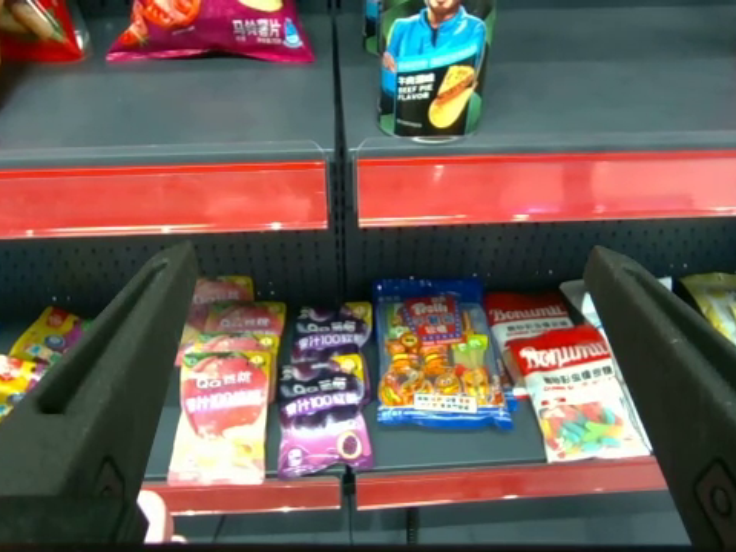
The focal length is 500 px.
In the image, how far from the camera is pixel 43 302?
0.769 m

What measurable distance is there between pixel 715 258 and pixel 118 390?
944 mm

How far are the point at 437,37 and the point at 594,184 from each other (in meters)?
0.128

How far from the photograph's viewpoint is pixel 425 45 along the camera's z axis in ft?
0.878

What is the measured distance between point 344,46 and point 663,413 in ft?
1.349

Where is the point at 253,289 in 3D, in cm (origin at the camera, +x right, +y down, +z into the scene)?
(-17.3, 2.2, 74.6)

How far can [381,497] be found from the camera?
1.924 ft

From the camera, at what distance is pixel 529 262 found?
2.529 ft

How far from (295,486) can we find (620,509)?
0.715m

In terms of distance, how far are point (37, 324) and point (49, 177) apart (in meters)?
0.564

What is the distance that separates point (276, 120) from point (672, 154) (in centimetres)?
24.5

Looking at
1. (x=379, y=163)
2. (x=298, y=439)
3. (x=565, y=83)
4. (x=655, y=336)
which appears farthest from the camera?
(x=298, y=439)

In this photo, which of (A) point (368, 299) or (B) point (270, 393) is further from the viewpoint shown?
(A) point (368, 299)

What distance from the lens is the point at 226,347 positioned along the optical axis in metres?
0.663

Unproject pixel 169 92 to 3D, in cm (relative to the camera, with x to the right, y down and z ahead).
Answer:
(-14.7, -13.5, 36.5)

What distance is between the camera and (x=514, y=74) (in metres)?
0.385

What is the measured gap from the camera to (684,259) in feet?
2.634

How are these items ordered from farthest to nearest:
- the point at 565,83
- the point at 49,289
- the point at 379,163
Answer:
the point at 49,289 > the point at 565,83 > the point at 379,163

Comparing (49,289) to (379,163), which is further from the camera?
(49,289)

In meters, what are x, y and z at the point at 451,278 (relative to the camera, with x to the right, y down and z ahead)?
(0.130, 0.006, 0.769)

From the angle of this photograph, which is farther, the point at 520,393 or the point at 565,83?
the point at 520,393

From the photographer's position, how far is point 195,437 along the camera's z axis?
1.920 feet

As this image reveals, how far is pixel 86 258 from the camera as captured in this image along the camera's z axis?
2.368 feet
